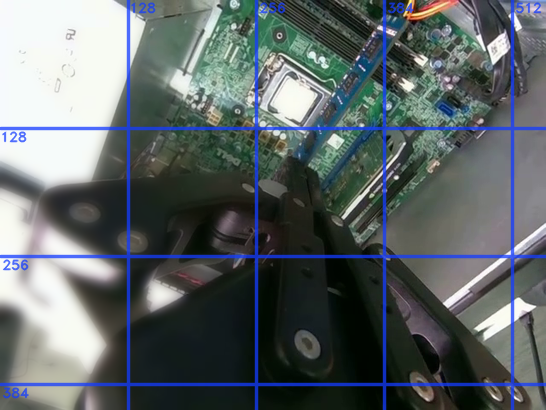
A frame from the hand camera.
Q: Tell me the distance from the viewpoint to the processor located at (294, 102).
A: 303 millimeters
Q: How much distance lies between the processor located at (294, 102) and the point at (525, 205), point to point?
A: 192 millimeters
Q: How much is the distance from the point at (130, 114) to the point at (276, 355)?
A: 189 millimeters
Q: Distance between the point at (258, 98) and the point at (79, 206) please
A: 251 millimeters
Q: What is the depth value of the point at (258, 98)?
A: 307 millimeters
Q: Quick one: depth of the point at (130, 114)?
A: 208 millimeters
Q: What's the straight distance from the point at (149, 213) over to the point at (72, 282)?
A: 23 millimeters
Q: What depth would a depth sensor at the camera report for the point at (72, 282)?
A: 72 millimeters
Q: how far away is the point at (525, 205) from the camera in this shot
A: 223 millimeters
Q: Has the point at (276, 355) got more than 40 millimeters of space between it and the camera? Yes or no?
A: Yes
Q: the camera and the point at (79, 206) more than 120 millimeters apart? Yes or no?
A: No
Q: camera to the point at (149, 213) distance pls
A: 85 millimeters
